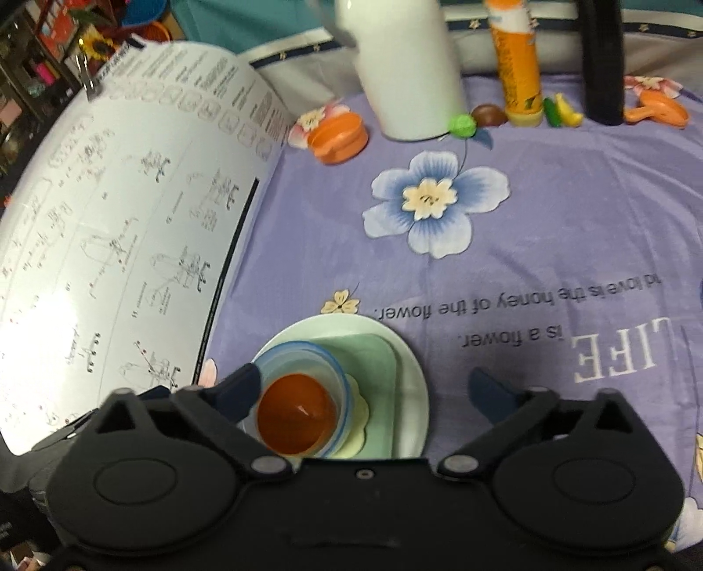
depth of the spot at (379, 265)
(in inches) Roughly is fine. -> about 13 in
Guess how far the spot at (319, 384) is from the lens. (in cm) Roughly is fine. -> about 24 cm
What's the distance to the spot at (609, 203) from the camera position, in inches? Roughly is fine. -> about 11 in
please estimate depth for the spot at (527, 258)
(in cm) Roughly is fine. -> about 28 cm
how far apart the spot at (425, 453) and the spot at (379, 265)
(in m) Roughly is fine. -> about 0.19 m
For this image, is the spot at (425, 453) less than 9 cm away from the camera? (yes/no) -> no
